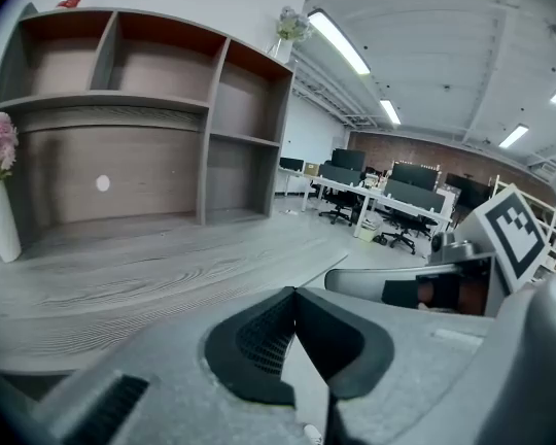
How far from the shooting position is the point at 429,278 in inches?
2.88

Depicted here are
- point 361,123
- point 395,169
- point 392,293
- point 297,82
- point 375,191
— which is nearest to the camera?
point 392,293

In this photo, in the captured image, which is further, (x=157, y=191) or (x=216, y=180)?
(x=216, y=180)

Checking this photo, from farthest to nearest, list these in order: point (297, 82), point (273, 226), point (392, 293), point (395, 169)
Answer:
1. point (297, 82)
2. point (395, 169)
3. point (273, 226)
4. point (392, 293)

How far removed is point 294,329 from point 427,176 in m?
2.38

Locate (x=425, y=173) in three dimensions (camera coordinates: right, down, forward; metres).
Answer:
(1.881, -0.605, 1.412)

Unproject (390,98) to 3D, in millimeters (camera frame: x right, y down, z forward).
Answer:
(2426, -2728, 2258)

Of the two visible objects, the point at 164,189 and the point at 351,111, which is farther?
the point at 351,111

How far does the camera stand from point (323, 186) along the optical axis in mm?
3299

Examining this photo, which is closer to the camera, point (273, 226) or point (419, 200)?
point (273, 226)

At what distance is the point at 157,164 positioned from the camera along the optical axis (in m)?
0.41

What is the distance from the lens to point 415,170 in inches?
59.54

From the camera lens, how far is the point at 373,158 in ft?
13.57

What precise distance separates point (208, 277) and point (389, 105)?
375.8cm

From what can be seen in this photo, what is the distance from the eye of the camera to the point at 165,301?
212 mm

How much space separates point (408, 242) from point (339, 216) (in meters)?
1.47

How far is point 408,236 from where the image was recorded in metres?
2.58

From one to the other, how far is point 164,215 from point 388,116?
478.2 cm

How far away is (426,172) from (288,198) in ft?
10.12

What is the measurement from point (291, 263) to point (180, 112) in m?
0.53

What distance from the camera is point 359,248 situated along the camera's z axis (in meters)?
1.98

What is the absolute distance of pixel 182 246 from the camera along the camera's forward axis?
1.144ft

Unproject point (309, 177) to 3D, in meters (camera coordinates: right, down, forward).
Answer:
(0.588, -0.850, 2.808)
